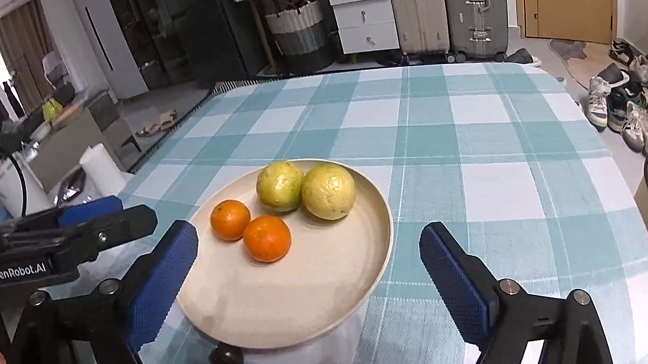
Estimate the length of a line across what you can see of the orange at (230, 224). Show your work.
Physical span ≈ 4.0 cm
Edge pixels: (230, 199), (230, 242)
Span in the image = 242 - 199 = 43 px
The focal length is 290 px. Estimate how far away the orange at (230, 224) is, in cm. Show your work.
Depth = focal length * physical span / span in the image = 290 * 4.0 / 43 = 27.0 cm
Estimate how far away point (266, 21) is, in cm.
191.8
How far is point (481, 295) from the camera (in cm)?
6.5
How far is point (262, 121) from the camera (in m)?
0.470
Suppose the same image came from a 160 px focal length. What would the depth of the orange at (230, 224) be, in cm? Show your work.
Depth = focal length * physical span / span in the image = 160 * 4.0 / 43 = 14.9 cm
